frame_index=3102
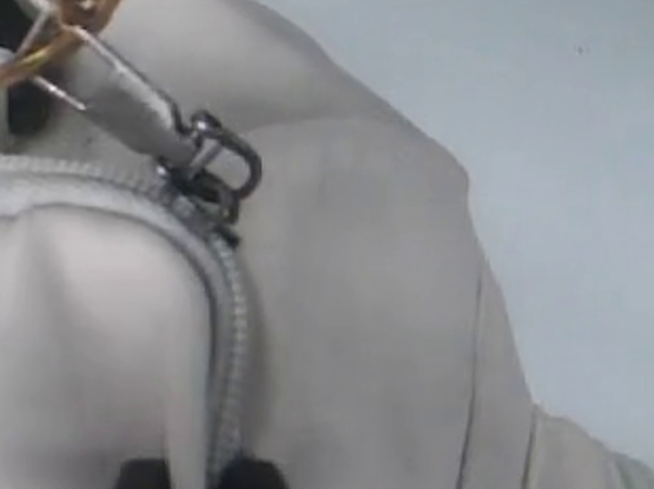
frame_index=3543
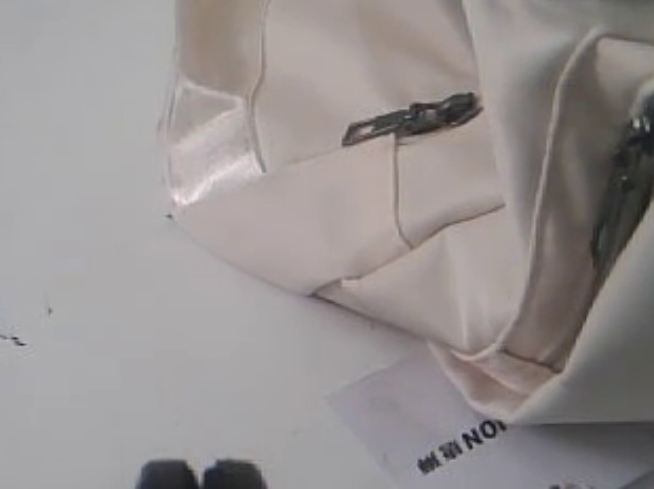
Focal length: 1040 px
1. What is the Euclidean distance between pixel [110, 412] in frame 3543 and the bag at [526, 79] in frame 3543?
about 15.9cm
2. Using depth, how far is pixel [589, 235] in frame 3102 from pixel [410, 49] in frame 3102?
about 14.3cm
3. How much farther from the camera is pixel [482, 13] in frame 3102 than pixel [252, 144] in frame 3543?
19.4cm
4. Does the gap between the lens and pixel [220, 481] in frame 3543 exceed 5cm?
yes
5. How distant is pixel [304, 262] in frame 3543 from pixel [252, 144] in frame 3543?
about 5.1cm
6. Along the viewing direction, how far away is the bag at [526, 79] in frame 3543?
about 21.7cm
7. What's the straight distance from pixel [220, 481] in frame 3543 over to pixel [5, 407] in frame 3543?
about 21.3cm
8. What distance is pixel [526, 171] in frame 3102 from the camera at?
about 45.9cm
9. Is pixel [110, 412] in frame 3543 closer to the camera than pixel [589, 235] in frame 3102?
yes
